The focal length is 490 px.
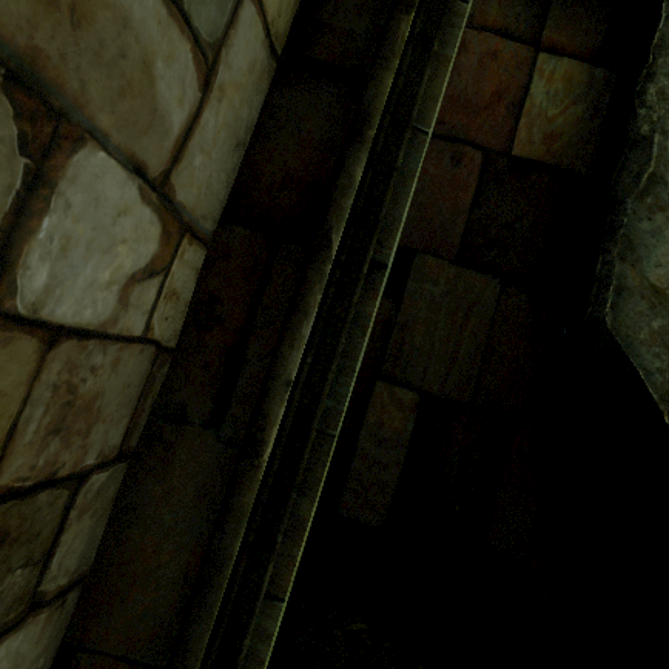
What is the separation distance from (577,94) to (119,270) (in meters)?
4.73

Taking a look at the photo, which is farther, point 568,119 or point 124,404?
point 568,119

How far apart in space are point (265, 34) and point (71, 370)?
1.17 m

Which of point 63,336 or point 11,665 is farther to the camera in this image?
point 11,665

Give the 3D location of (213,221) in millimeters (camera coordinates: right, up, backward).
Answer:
(-379, 367, -1615)

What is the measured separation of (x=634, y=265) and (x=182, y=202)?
3544 millimetres

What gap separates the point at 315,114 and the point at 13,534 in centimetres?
144

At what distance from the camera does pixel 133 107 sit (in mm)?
1066

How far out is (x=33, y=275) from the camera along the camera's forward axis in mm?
955

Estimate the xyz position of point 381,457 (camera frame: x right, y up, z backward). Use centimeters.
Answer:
(41, -102, -418)

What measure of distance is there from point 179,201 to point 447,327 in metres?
3.20

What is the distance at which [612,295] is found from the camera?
3.61m

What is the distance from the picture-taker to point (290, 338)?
156 cm

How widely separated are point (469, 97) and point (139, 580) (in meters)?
4.52

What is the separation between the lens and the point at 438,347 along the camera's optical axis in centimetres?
423

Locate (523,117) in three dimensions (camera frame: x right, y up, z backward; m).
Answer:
(1.79, 2.05, -4.38)

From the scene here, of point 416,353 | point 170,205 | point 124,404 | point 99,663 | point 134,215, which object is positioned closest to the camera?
point 134,215

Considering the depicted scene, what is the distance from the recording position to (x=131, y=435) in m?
1.59

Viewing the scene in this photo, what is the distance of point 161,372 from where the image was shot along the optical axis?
1616mm

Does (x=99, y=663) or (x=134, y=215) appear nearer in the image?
(x=134, y=215)

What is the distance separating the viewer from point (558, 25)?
14.6 ft

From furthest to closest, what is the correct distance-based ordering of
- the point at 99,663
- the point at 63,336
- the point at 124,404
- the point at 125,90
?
the point at 99,663 > the point at 124,404 > the point at 63,336 > the point at 125,90

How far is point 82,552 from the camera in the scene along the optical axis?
1.52 m
